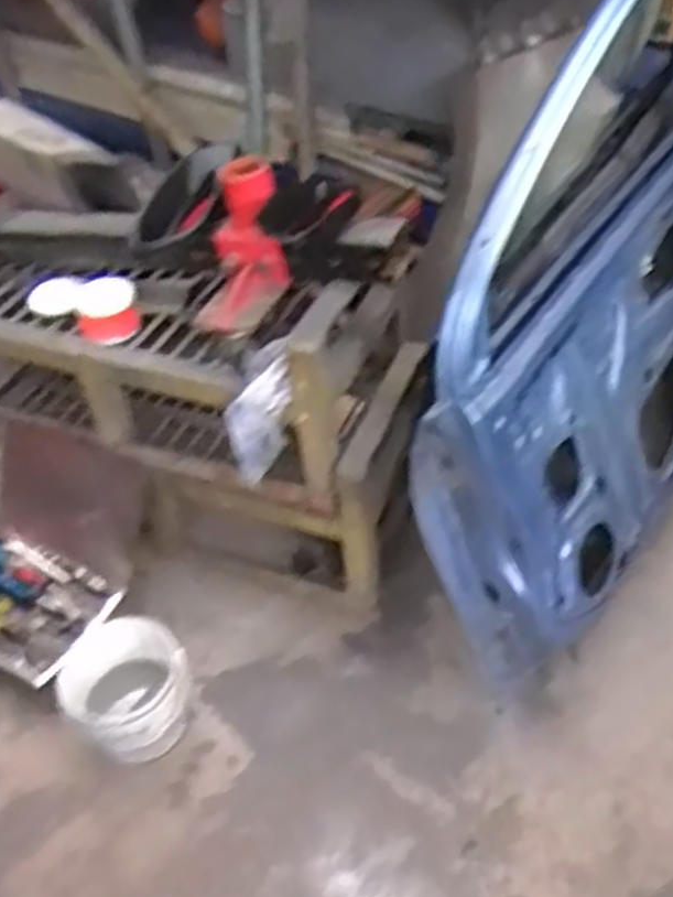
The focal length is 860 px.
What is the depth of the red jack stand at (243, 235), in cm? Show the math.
Endpoints: (264, 159), (236, 337)
Physical size ≈ 30.5 cm
Size in the image = sqrt((264 - 236)^2 + (337 - 159)^2) = 180 px
Depth = focal length * physical size / size in the image = 860 * 30.5 / 180 = 145.7 cm
